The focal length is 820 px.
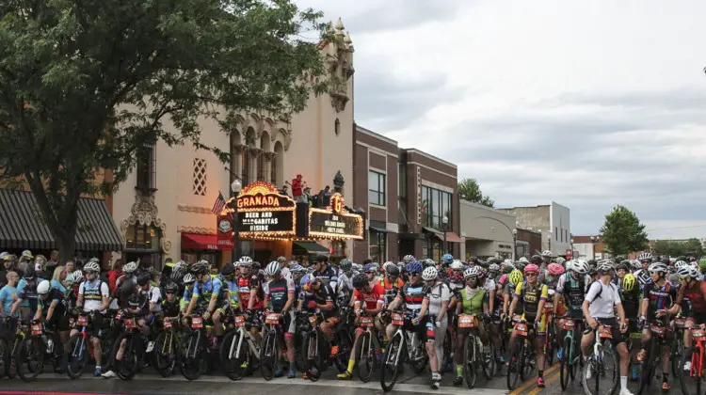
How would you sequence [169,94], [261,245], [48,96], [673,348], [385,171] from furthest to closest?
[385,171]
[261,245]
[169,94]
[48,96]
[673,348]

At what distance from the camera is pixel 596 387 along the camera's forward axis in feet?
38.2

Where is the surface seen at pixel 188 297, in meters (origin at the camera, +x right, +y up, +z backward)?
(-3.02, -1.84, -15.02)

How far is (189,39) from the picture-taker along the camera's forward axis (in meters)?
17.7

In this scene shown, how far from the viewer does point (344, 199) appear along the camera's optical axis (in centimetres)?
4166

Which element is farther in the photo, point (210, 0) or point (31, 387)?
point (210, 0)

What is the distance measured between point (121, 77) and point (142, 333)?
6.53 meters

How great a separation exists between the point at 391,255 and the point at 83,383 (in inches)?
1346

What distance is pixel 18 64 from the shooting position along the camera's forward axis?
16.9 meters

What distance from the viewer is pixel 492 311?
582 inches

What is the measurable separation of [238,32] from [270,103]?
2.71 metres

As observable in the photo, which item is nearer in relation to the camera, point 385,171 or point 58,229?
point 58,229

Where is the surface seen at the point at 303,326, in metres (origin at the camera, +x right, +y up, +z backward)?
(-0.87, -2.27, -14.33)

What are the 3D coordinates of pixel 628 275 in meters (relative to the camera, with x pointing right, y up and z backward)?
(4.52, -1.27, -13.41)

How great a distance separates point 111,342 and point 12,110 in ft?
20.7

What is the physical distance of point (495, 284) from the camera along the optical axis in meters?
15.4

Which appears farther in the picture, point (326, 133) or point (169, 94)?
point (326, 133)

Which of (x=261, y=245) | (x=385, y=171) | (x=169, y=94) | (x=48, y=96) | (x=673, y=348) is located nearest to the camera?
(x=673, y=348)

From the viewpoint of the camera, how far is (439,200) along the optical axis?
55.6 meters

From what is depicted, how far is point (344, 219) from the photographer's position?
36.1 metres

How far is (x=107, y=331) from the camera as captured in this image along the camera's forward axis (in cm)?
1509

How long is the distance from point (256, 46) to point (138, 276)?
21.7 feet

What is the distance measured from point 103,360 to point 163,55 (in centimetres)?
690
